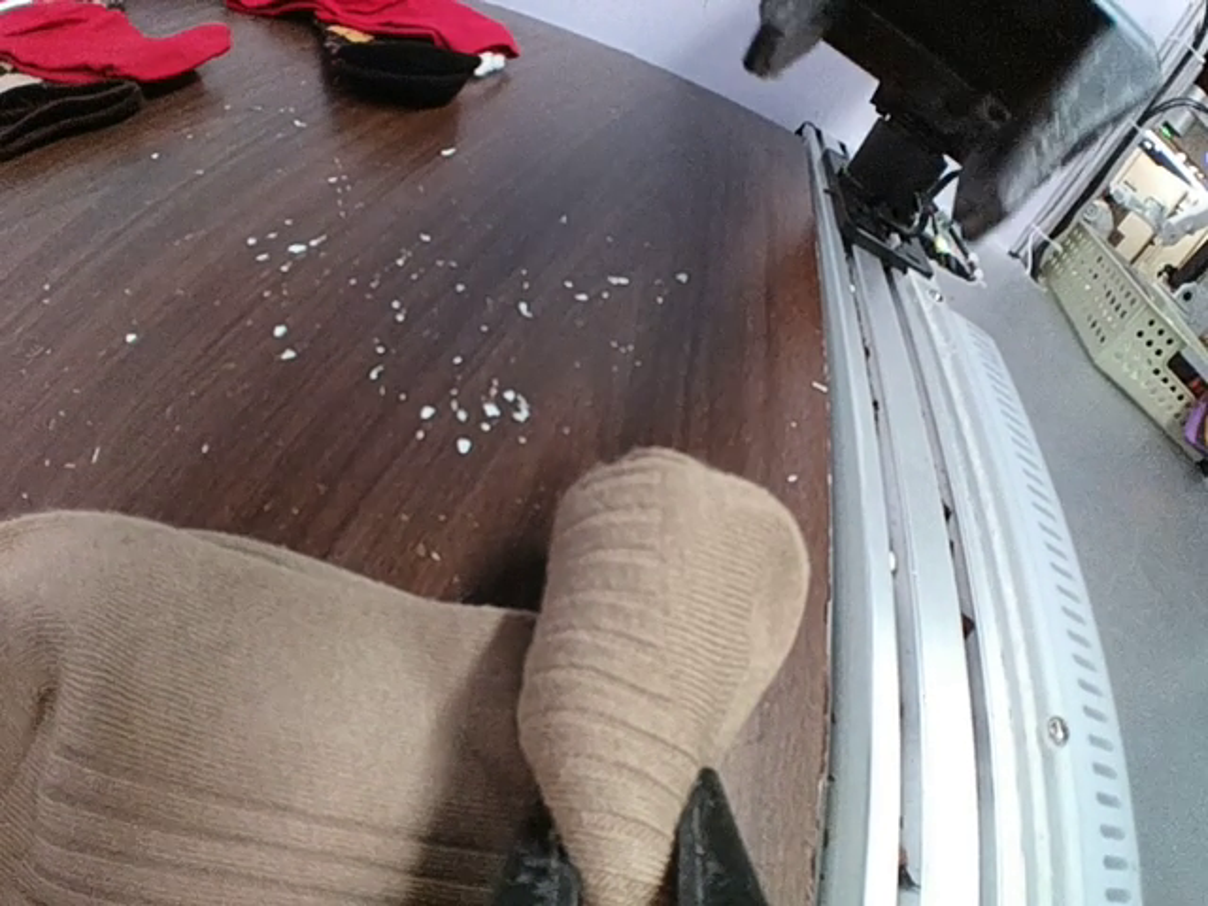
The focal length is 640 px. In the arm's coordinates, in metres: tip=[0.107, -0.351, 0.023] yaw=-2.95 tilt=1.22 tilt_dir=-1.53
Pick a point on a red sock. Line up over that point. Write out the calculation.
Red sock: at (446, 23)
Going straight down, the gripper lands at: (627, 796)
Error right in the picture ≈ -0.125 m
Error up in the picture ≈ 0.380 m
Picture right, in the arm's axes = (cos(yaw), sin(yaw)) = (cos(-2.95), sin(-2.95)) = (-0.982, -0.190)
Picture up, in the arm's axes = (-sin(yaw), cos(yaw)) = (0.190, -0.982)
Move = error right × picture right + error up × picture up = -0.125 × (-0.982, -0.190) + 0.380 × (0.190, -0.982) = (0.195, -0.349) m
Goal = tip + move = (0.107, -0.351) + (0.195, -0.349) = (0.302, -0.700) m
Length of the move = √(0.195² + (-0.349)²) = 0.400 m
Lined up already (within 0.02 m)? 0.400 ≥ 0.02, so no
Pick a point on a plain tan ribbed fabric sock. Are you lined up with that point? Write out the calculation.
Plain tan ribbed fabric sock: at (240, 721)
Going straight down, the gripper lands at: (627, 796)
Error right in the picture ≈ -0.062 m
Error up in the picture ≈ 0.001 m
Picture right, in the arm's axes = (cos(yaw), sin(yaw)) = (cos(-2.95), sin(-2.95)) = (-0.982, -0.190)
Picture up, in the arm's axes = (-sin(yaw), cos(yaw)) = (0.190, -0.982)
Move = error right × picture right + error up × picture up = -0.062 × (-0.982, -0.190) + 0.001 × (0.190, -0.982) = (0.061, 0.011) m
Goal = tip + move = (0.107, -0.351) + (0.061, 0.011) = (0.168, -0.340) m
Length of the move = √(0.061² + 0.011²) = 0.062 m
Lined up (within 0.02 m)? 0.062 ≥ 0.02, so no
